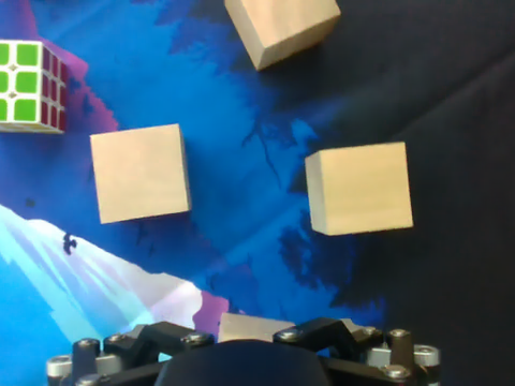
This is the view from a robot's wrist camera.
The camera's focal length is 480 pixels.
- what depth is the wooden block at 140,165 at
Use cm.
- 31.9cm
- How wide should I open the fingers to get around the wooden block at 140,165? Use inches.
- 2.3in
